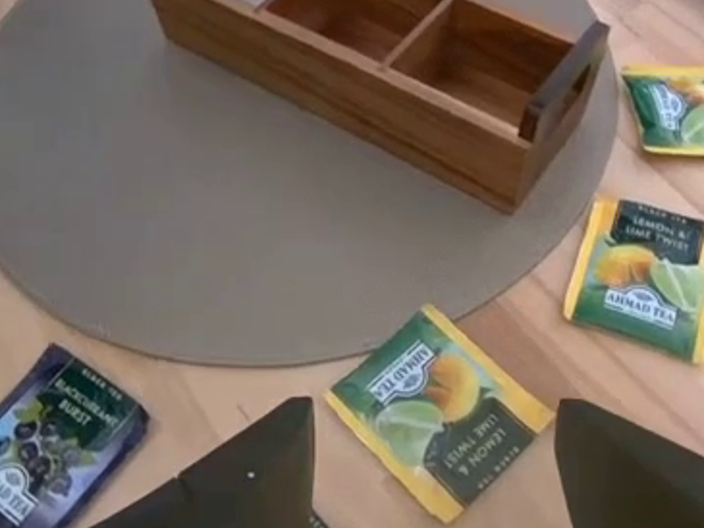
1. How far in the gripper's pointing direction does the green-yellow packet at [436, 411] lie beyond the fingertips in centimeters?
14.1
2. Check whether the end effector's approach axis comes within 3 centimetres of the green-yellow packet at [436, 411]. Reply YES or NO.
NO.
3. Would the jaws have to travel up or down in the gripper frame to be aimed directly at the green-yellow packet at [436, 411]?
down
